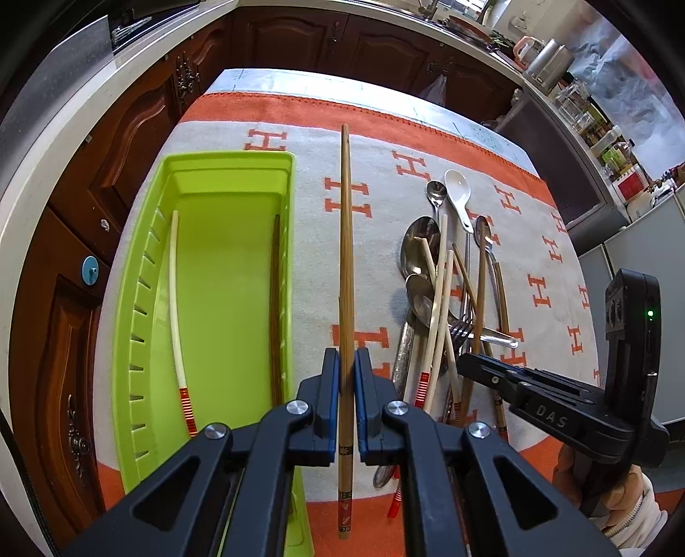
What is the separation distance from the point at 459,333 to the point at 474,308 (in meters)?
0.04

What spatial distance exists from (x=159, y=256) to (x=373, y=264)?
0.18m

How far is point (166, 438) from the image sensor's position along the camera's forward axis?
0.14 meters

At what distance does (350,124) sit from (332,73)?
0.68 metres

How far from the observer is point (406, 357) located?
206mm

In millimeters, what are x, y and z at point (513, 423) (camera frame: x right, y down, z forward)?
(182, 140, 208)

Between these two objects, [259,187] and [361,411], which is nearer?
[361,411]

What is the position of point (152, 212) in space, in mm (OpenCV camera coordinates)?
(-147, -62, 161)

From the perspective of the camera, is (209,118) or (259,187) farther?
(209,118)

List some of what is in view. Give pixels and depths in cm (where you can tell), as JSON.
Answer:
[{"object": "long brown bamboo chopstick", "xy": [346, 240]}, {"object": "pale chopstick", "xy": [173, 300], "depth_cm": 17.1}, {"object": "green tray", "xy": [128, 309], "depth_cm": 13.3}]

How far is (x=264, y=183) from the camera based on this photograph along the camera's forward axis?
21.4cm

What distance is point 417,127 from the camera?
332mm

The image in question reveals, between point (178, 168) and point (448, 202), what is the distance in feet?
0.95

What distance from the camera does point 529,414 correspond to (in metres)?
0.11

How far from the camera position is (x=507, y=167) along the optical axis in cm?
37.1

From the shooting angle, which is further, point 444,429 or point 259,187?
point 259,187

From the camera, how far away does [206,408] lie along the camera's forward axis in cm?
15.7

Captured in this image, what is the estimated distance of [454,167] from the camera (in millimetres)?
317
